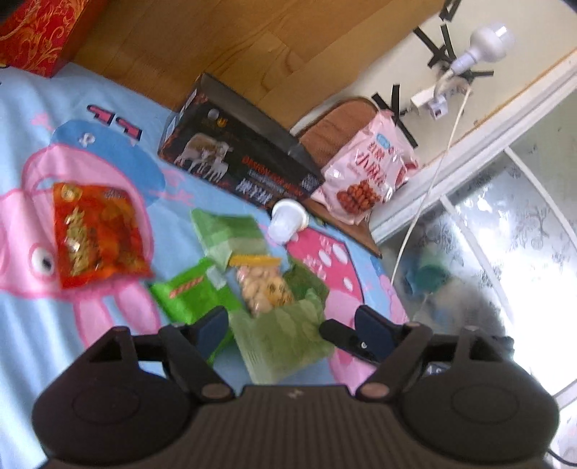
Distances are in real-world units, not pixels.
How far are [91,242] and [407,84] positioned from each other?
58.1 cm

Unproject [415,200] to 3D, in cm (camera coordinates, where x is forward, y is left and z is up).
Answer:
(72.9, -35.5, 14.0)

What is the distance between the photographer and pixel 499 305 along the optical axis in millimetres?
525

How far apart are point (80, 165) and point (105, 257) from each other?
0.095m

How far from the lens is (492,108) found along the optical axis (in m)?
0.543

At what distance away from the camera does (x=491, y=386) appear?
50 mm

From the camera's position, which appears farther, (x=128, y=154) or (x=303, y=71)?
(x=303, y=71)

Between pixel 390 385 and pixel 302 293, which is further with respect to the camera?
pixel 302 293

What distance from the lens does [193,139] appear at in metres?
0.244

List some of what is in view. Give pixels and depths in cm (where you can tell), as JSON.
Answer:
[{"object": "white cup", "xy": [286, 220], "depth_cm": 31.8}, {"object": "red snack bag", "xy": [96, 234], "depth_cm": 13.6}, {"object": "light green packet", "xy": [228, 232], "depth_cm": 23.7}, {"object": "red gift box", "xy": [43, 33]}, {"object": "pink snack bag", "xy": [368, 171], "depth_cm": 48.7}, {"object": "bright green packet", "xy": [191, 294], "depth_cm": 16.5}]

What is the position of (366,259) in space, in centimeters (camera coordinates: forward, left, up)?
(56.2, -15.3, -2.5)

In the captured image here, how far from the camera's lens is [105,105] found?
0.706 ft

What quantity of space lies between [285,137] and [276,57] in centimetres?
13.5

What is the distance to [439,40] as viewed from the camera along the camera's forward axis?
362 mm

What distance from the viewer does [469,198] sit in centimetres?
63.8

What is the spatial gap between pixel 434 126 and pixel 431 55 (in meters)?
0.207

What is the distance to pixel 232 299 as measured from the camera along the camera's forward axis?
0.649 ft
